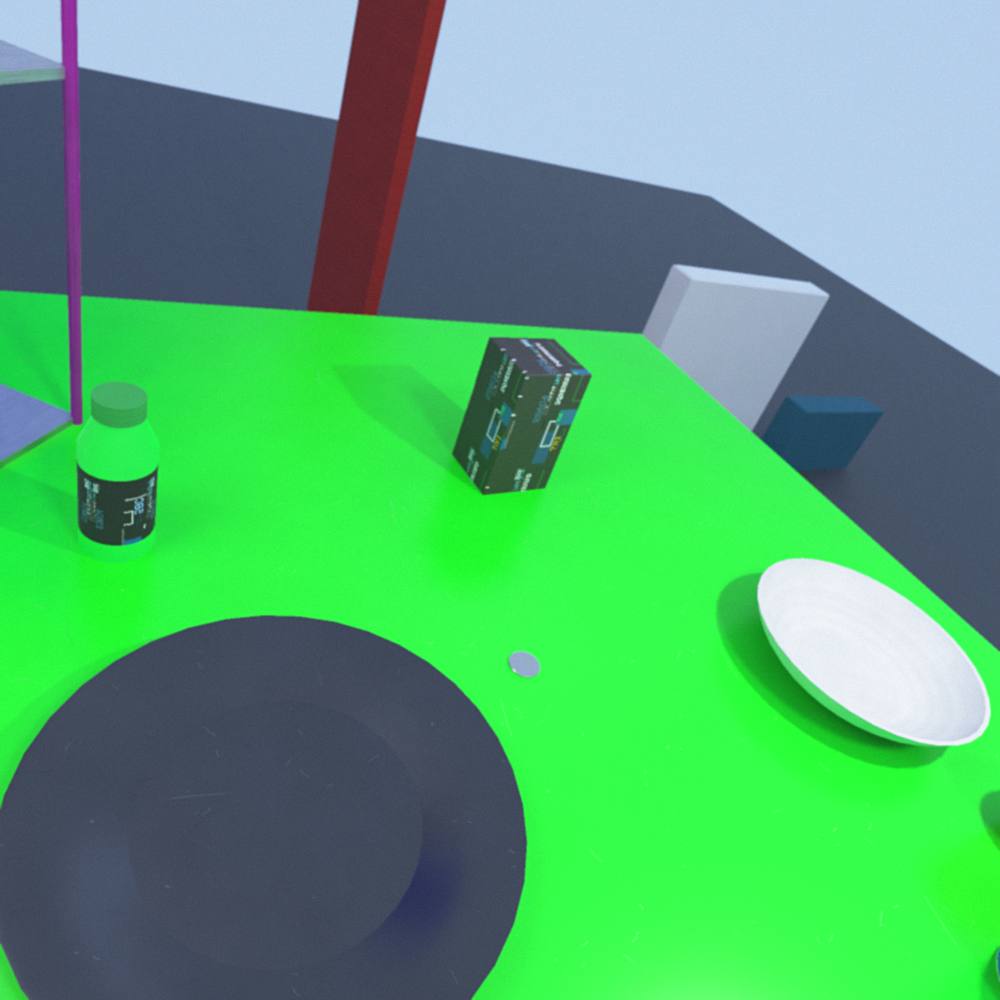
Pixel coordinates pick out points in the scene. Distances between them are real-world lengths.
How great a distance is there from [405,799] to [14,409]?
41.7 centimetres

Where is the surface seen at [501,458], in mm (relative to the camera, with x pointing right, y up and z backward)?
(1, 35, -662)

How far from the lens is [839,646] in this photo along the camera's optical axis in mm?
657

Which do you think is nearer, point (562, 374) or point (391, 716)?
point (391, 716)

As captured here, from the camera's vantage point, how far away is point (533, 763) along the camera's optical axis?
47.4 centimetres

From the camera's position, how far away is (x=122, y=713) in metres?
0.406

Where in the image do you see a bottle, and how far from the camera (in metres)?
(117, 475), 0.460 metres

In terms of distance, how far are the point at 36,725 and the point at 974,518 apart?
296.9 cm

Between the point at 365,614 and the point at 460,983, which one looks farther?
the point at 365,614

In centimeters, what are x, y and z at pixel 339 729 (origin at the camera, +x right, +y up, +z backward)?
(-9.3, -13.3, -44.8)

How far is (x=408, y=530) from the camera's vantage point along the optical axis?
0.614 m

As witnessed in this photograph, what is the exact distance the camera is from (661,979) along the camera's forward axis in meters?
0.393

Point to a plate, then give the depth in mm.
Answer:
(262, 825), 390 mm

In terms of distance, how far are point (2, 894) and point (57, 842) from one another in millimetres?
30

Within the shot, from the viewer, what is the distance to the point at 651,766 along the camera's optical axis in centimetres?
50.0

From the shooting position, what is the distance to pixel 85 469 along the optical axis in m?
0.460

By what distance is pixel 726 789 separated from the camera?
503mm

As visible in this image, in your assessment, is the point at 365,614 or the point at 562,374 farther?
the point at 562,374

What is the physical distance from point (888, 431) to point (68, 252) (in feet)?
10.459
